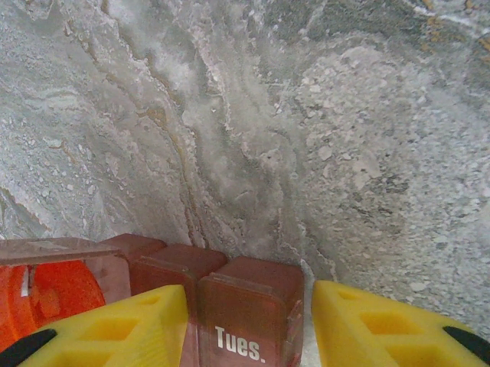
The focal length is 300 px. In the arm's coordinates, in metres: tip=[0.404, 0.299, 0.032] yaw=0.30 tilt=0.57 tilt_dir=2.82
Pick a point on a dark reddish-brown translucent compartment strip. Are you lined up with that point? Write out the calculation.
Dark reddish-brown translucent compartment strip: pixel (180, 264)
Where the gripper would land: (249, 296)
Error right in the image ≈ -0.022 m
Error up in the image ≈ 0.009 m
Image right, in the arm's axes = (cos(yaw), sin(yaw)) = (cos(0.30), sin(0.30)) = (0.955, 0.296)
Image up, in the arm's axes = (-sin(yaw), cos(yaw)) = (-0.296, 0.955)
Move = error right × image right + error up × image up = -0.022 × (0.955, 0.296) + 0.009 × (-0.296, 0.955) = (-0.024, 0.002) m
Goal = tip + move = (0.404, 0.299) + (-0.024, 0.002) = (0.380, 0.301) m
Distance to move = √((-0.024)² + 0.002²) = 0.024 m
Lined up (within 0.02 m)? 0.024 ≥ 0.02, so no
